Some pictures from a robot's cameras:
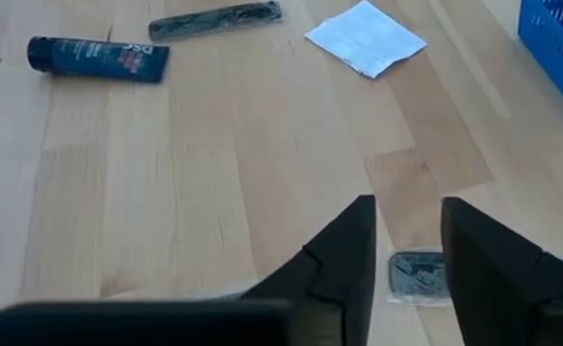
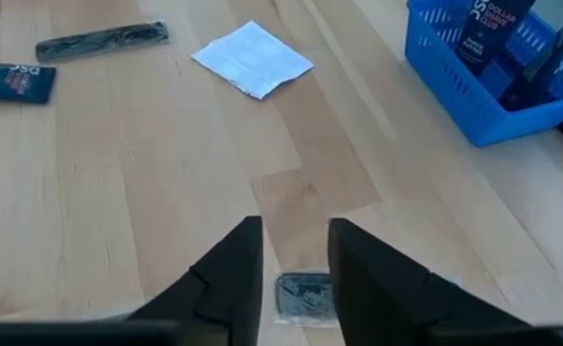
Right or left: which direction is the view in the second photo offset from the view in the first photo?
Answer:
Right.
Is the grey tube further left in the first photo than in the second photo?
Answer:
No.
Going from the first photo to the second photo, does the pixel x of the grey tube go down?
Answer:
Yes.
